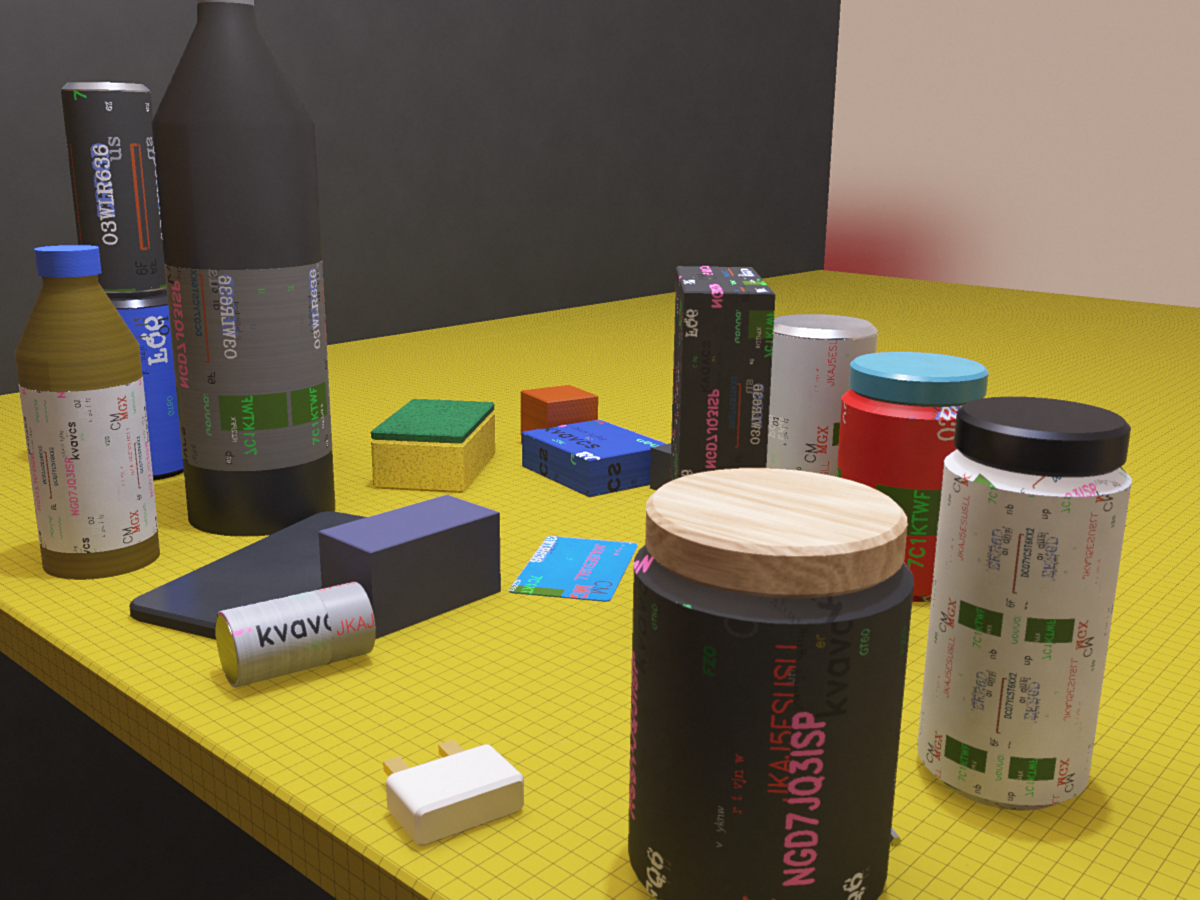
(1) how far away is the jar seen at column 767, row 687 from the camera in this shot
Solution: Approx. 30.8 cm.
(2) which one closer to camera, the spot at column 472, row 189 or the sponge seen at column 433, row 445?
Solution: The sponge seen at column 433, row 445.
(3) Tell me whether the plug seen at column 452, row 792 is closer to the camera than the bottle seen at column 85, row 424. (yes/no)
Solution: Yes.
(4) I want to know how far the spot at column 388, row 401 is from the camera.
Solution: Approx. 99.8 cm.
(5) What's the camera depth reading for the spot at column 274, row 876?
Solution: Approx. 133.6 cm.
